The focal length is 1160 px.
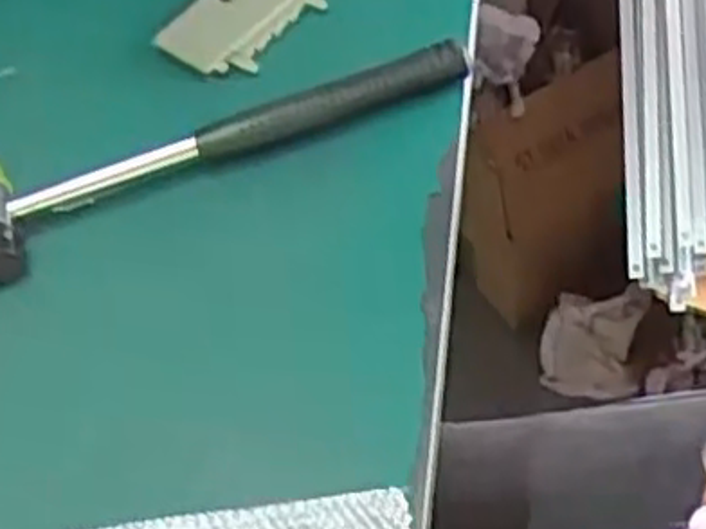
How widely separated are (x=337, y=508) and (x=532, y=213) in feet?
2.677

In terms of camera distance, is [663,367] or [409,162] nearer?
[409,162]

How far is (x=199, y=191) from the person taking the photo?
1.732ft

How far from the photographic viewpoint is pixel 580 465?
0.594 m

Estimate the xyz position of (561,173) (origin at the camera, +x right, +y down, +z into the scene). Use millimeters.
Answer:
(219, -96, 1211)

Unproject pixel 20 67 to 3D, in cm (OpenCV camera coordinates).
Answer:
(-16.8, -10.0, 58.4)

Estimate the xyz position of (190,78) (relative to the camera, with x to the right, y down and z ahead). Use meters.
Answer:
(-0.080, -0.092, 0.568)

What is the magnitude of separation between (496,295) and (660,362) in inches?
7.61

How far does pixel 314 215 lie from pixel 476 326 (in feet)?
2.699

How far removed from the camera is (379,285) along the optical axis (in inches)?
21.65

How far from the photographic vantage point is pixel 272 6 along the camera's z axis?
593 mm

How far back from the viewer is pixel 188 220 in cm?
53.3

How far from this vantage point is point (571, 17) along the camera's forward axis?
1.325m

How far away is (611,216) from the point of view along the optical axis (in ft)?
4.018

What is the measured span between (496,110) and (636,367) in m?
0.314

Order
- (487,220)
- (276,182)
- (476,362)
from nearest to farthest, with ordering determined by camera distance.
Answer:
(276,182) → (487,220) → (476,362)

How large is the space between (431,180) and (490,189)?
658 millimetres

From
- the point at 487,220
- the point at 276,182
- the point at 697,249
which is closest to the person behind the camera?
the point at 276,182

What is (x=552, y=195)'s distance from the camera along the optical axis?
1.213 meters

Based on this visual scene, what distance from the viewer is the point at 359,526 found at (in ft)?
1.401

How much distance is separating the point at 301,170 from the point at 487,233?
0.696 meters

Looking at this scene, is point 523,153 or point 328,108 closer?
point 328,108
